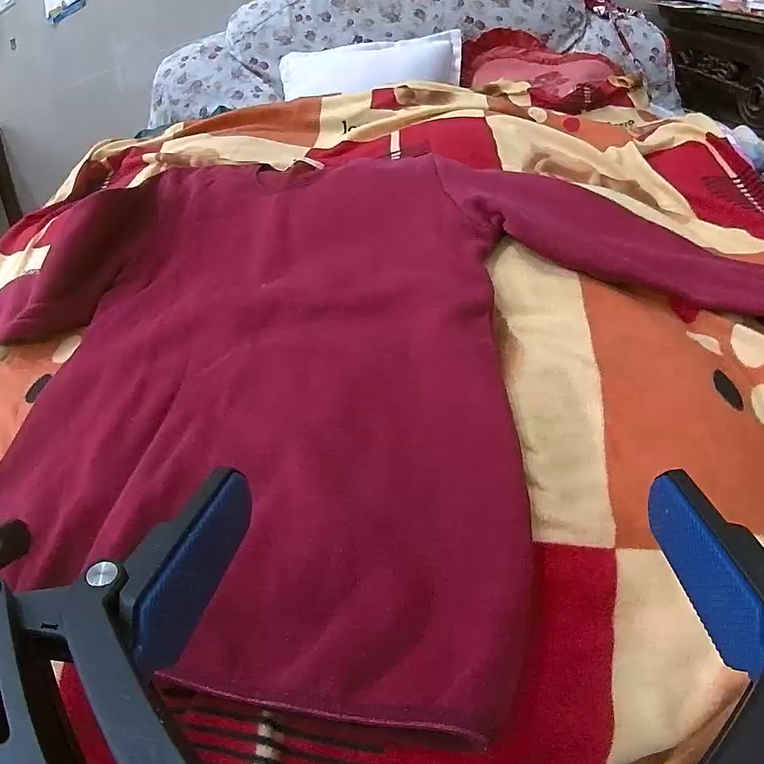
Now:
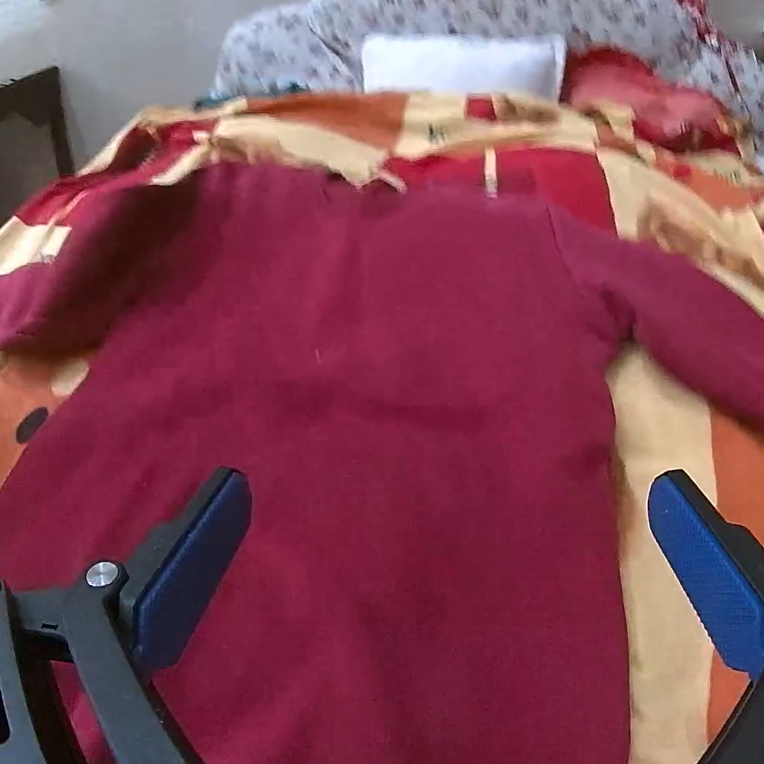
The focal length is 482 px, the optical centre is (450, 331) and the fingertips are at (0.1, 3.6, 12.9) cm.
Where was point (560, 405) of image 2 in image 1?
[449, 285]
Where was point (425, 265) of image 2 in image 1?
[340, 214]
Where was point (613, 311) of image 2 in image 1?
[487, 217]
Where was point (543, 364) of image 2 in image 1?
[434, 261]
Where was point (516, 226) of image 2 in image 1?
[408, 173]
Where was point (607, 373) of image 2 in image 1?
[486, 261]
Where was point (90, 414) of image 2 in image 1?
[86, 367]
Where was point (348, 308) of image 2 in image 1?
[283, 256]
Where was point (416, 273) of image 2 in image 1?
[334, 220]
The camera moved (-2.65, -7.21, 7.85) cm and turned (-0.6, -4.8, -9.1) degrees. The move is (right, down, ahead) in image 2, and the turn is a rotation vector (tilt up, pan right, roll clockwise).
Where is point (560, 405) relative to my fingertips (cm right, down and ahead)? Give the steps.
In image 1: (449, 285)
Lens distortion: small
Without the rotation = (449, 285) rotated by (0.6, 4.8, 9.1) degrees = (497, 283)
Shift in y = 283 - 405 = -122 px
Pixels from centre = 283 - 331 = -48 px
Depth = (focal length · move down - pixels from centre · move ahead) / shift = (482 · (-7.21) - (-48) · 7.85) / (-122) = (-3475.22 - (-376.8)) / (-122) = -3098.42 / (-122) = 25.4 cm
Right of the camera ≈ 6.0 cm
Down from the camera ≈ 4.0 cm
From the fingertips = (right, down, depth) - fingertips = (6.0, 4.0, 25.4) - (0.1, 3.6, 12.9) = (5.9, 0.4, 12.5) cm
Between the fingers? no
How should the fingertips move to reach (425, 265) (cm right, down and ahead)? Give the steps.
In image 1: (340, 214)
Lens distortion: too large to triangulate
Depth ≈ 32.8 cm
Right of the camera = (x - centre x) · depth / focal length = (425 - 450) · 32.8 / 482 = -1.7 cm
Down from the camera = (y - centre y) · depth / focal length = (265 - 331) · 32.8 / 482 = -4.5 cm
From the fingertips = (right, down, depth) - fingertips = (-1.7, -4.5, 32.8) - (0.1, 3.6, 12.9) = (-1.8, -8.1, 19.9) cm
Between the fingers? no
